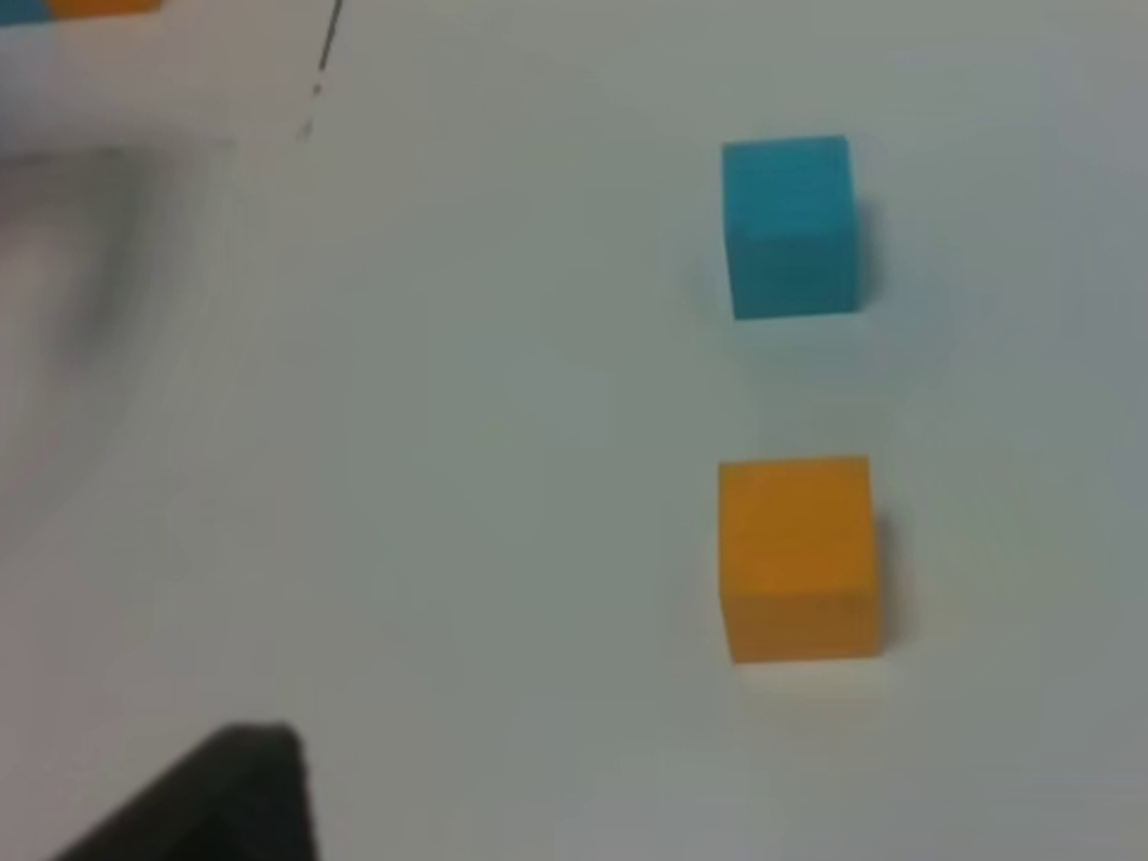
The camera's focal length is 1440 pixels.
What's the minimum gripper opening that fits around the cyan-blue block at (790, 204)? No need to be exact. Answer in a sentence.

A grasp on the cyan-blue block at (790, 204) requires a jaw opening of about 40 mm.

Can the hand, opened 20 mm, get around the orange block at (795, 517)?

no

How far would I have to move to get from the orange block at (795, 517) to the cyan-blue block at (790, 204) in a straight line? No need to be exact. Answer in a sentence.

The 3D distance between the orange block at (795, 517) and the cyan-blue block at (790, 204) comes to 112 mm.

